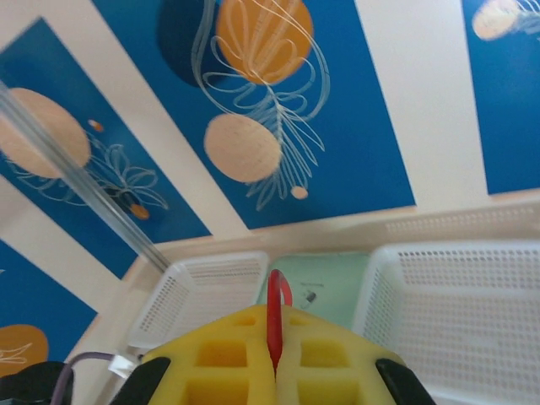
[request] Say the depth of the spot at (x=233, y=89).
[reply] Close to 0.612 m.
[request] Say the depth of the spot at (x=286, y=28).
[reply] Close to 0.514 m.
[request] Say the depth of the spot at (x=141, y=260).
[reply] Close to 1.059 m.
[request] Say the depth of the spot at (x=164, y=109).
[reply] Close to 0.690 m.
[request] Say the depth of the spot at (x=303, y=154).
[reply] Close to 0.667 m.
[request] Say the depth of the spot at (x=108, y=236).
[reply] Close to 0.975 m.
